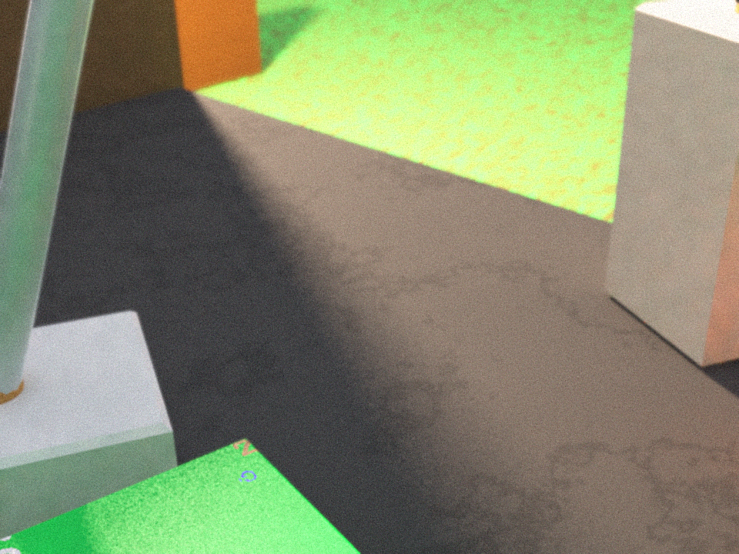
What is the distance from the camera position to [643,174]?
32.2 centimetres

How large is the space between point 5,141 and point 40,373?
305 millimetres

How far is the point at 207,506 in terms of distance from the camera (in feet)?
0.65

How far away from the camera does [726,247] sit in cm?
29.1

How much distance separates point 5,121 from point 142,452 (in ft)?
1.24

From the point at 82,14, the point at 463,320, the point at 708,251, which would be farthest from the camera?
the point at 463,320

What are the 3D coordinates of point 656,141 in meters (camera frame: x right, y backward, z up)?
(0.094, -0.312, 0.045)

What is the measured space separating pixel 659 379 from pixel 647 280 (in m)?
0.04

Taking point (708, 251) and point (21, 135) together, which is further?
point (708, 251)

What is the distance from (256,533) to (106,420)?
0.07 m

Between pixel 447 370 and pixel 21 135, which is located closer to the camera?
pixel 21 135

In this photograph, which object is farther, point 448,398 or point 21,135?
point 448,398

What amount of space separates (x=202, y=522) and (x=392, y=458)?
0.09m

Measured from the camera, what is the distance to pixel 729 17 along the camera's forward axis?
11.34 inches

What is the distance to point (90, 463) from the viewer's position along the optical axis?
9.43 inches

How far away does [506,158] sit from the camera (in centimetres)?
223.2

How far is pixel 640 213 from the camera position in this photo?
327 millimetres

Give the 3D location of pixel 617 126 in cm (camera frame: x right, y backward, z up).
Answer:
(63.4, -242.9, 38.4)

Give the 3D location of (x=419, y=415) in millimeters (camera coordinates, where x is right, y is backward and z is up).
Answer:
(15, -292, -42)

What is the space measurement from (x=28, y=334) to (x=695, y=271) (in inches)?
7.95

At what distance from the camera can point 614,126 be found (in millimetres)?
2429

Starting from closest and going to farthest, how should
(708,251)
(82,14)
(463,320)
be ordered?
(82,14) → (708,251) → (463,320)

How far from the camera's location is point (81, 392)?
0.26 m
